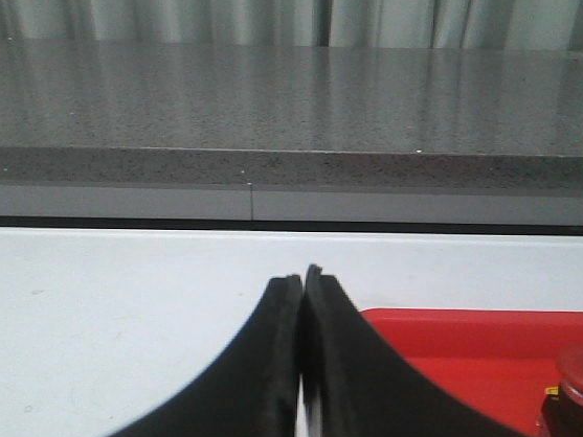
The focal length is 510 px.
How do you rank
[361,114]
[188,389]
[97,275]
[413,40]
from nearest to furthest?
[188,389] → [97,275] → [361,114] → [413,40]

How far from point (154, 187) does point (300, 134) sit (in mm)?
169

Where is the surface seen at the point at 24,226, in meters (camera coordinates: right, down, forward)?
(-0.296, 0.008, 0.582)

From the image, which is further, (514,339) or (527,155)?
(527,155)

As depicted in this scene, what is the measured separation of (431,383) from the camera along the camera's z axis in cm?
7.4

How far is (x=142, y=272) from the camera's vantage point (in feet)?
1.64

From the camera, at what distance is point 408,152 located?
52.2 cm

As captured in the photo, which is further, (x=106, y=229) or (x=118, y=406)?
(x=106, y=229)

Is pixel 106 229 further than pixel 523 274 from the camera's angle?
Yes

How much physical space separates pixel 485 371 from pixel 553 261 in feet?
0.63

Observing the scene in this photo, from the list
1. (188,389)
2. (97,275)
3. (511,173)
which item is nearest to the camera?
(188,389)

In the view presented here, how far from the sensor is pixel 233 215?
1.876ft

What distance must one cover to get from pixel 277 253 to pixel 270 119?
0.18m

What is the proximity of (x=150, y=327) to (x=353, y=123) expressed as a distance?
1.072 feet

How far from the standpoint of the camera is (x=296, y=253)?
0.53 metres

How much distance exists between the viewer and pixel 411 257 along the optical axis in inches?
20.72

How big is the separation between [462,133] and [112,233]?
40.4 cm

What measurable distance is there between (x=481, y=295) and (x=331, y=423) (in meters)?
0.44

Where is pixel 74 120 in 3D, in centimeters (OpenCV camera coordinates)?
(-25.1, -11.4, 59.9)

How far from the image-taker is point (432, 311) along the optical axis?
1.317 ft

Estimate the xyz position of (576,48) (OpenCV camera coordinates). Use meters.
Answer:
(0.618, -0.369, 1.094)

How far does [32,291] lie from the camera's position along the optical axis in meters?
0.47

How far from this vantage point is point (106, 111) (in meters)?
0.63
